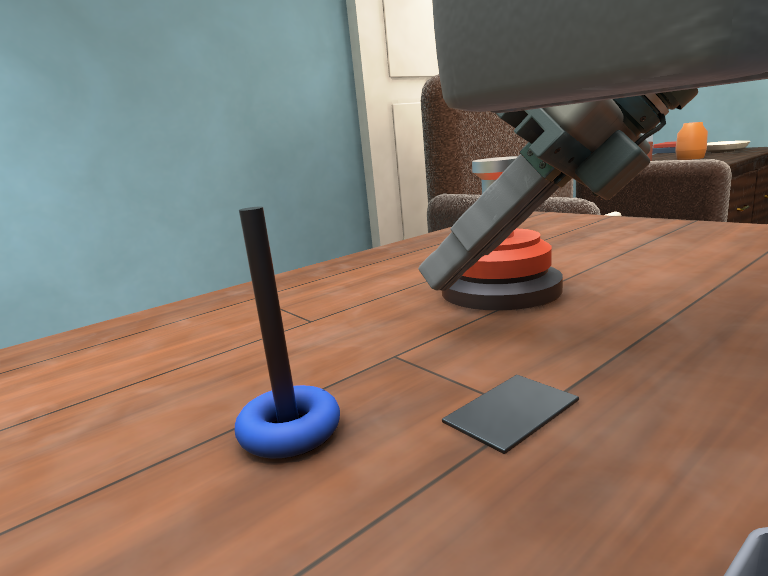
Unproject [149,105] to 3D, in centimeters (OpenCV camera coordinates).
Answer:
(-101.5, -79.0, 214.7)

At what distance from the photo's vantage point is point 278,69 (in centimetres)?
248.6

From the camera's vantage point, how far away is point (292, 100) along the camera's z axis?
100.83 inches

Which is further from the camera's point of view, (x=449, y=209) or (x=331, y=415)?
(x=449, y=209)

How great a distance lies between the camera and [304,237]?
2.74 m

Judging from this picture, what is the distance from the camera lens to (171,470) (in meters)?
0.26

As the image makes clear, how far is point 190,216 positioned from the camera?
2334 millimetres

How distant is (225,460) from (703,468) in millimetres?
235

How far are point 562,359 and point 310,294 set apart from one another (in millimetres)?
293

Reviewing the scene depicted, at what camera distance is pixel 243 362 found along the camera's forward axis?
0.39m

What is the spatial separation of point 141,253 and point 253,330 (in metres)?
2.03

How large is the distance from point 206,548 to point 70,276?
223.4 centimetres

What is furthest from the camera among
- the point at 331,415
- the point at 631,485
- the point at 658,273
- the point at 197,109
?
the point at 197,109

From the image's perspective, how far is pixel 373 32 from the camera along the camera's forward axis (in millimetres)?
2685

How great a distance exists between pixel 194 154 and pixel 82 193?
500mm

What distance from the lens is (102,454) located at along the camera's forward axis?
0.28 m

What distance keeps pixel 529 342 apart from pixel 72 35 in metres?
2.29

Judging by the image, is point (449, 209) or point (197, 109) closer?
point (449, 209)

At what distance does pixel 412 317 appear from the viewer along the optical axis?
0.45 meters

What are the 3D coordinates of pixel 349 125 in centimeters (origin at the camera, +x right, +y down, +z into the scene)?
(-19.5, -91.9, 280.4)

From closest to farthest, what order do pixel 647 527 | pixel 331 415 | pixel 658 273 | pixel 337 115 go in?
1. pixel 647 527
2. pixel 331 415
3. pixel 658 273
4. pixel 337 115

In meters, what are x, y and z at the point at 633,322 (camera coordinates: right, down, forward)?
(0.195, 0.027, 0.388)

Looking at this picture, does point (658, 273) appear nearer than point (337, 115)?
Yes
